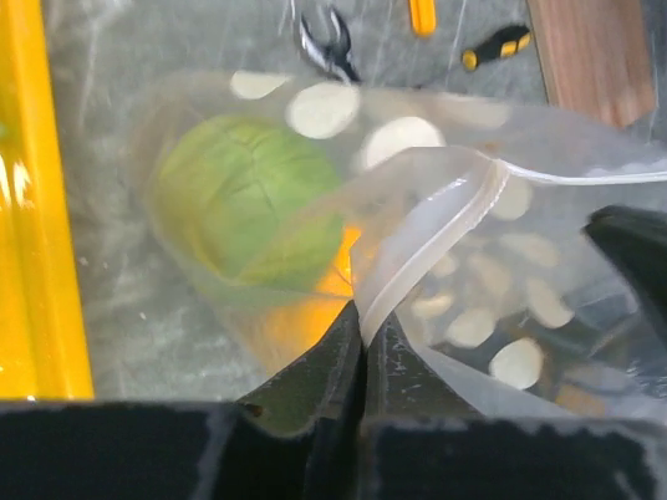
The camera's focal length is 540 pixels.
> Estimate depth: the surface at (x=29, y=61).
About 0.232 metres from the camera.
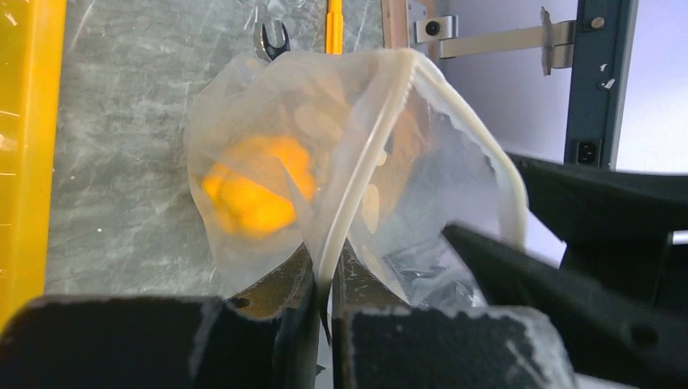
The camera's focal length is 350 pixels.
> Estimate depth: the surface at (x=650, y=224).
About 0.164 metres from the camera.
